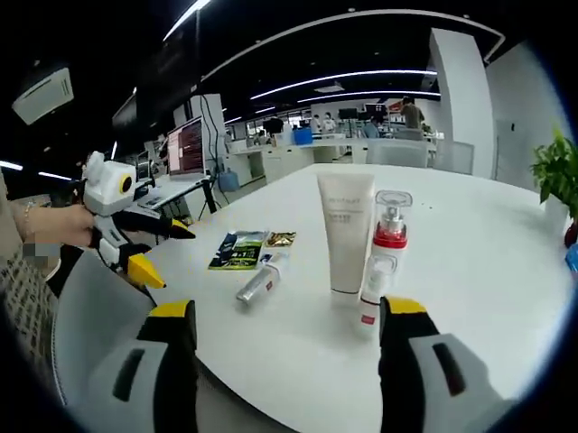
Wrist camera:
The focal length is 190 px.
Find a red-neck spray bottle and give the pixel.
x=385, y=251
How far does the tall white tube lie from the point of view of this shot?
198 mm.
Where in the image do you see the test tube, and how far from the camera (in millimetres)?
No test tube visible.
How far is the silver bottle at x=259, y=281 from where the picture was taken?
286 mm.
